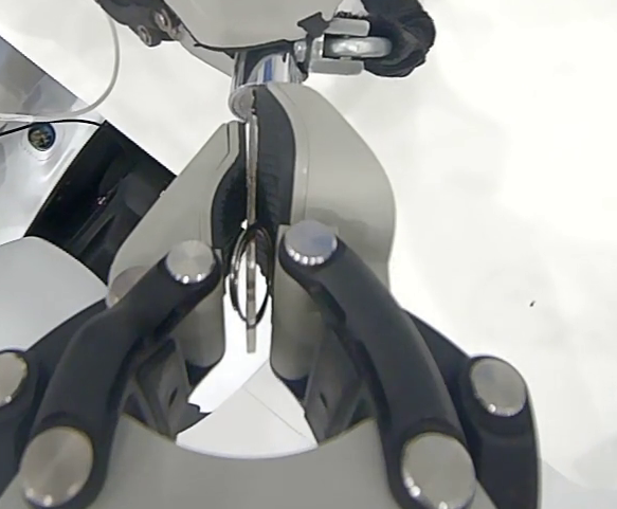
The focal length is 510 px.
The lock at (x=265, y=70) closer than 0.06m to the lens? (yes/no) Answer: no
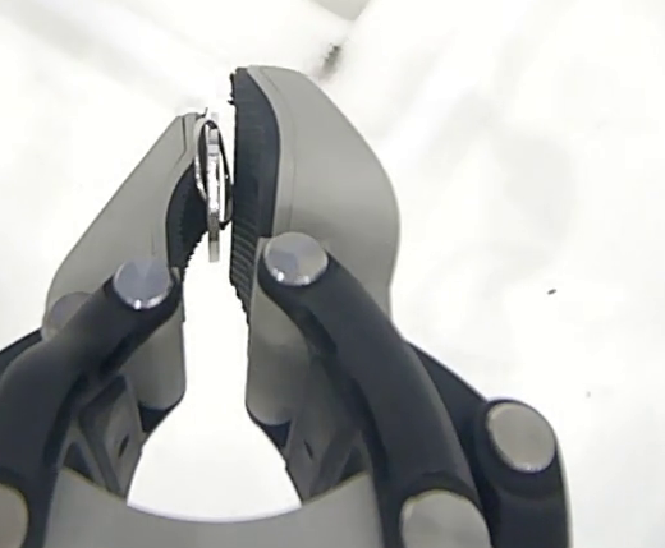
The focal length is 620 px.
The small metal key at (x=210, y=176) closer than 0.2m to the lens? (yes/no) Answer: yes
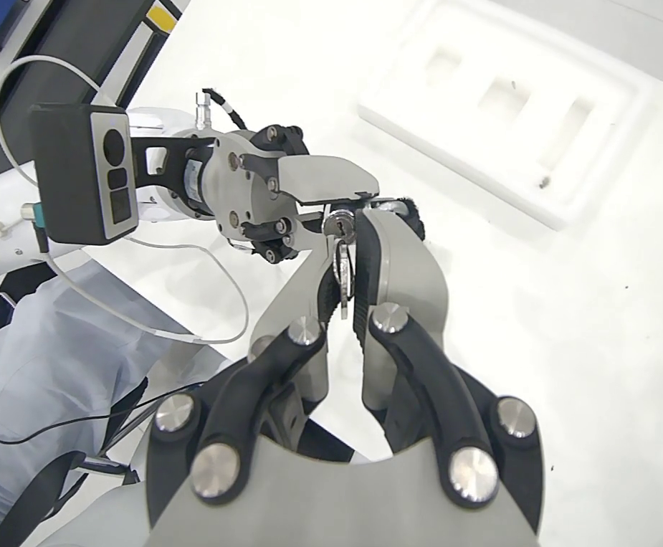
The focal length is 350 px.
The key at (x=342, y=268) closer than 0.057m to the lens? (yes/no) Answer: no
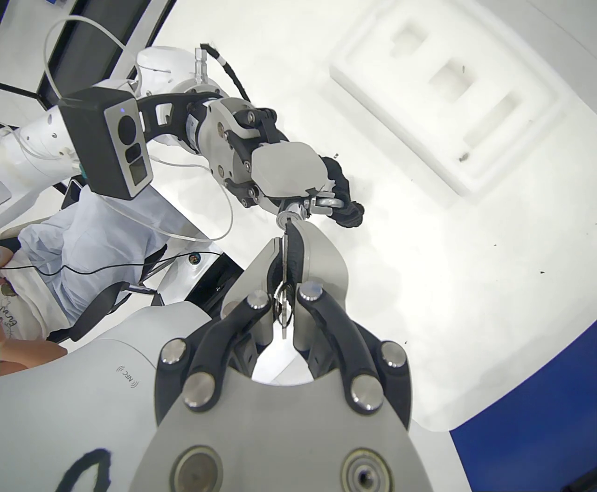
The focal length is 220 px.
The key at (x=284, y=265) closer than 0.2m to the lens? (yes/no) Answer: yes
